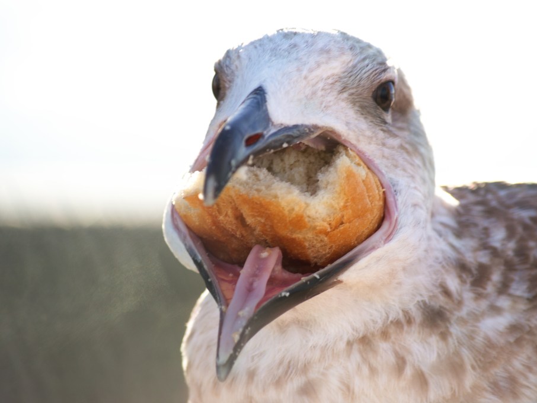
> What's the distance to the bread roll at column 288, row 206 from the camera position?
It's roughly 12.3 inches from the lens.
